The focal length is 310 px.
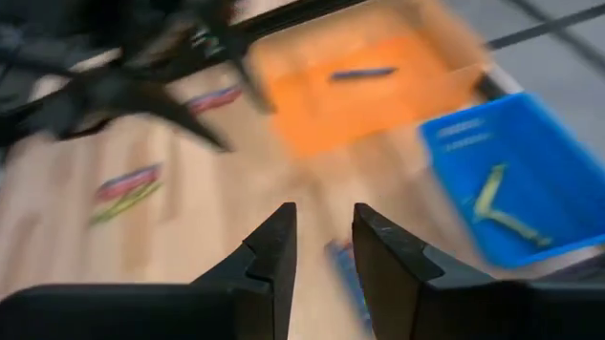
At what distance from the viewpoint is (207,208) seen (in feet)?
1.273

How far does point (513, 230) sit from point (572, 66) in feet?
5.172

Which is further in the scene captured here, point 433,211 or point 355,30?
point 355,30

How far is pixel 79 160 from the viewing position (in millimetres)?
492

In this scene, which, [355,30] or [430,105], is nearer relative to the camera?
[430,105]

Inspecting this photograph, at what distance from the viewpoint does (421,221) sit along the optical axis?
0.320m

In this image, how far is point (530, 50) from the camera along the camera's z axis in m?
1.485

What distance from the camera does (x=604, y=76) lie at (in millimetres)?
1314

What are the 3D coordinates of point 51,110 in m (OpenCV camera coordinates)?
(-0.151, -0.036, 0.183)

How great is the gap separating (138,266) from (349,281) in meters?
0.248

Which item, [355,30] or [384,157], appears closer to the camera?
[384,157]

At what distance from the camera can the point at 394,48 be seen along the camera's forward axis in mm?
468

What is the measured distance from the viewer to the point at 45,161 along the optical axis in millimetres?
510

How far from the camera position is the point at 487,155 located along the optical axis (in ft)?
1.115

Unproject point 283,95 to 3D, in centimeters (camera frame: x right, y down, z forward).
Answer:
(-2.9, -11.1, 46.7)

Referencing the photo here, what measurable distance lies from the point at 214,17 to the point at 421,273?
177 mm

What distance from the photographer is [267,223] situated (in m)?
0.086

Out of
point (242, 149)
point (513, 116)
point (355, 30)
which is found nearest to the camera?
point (513, 116)

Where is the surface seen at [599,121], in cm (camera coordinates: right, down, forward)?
(116.4, -18.9, 121.0)

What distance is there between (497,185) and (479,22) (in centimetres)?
176.4

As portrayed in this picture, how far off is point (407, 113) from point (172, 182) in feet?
1.049

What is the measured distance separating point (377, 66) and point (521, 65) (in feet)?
4.575

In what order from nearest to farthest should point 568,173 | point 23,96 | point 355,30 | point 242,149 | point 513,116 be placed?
point 568,173
point 513,116
point 242,149
point 355,30
point 23,96
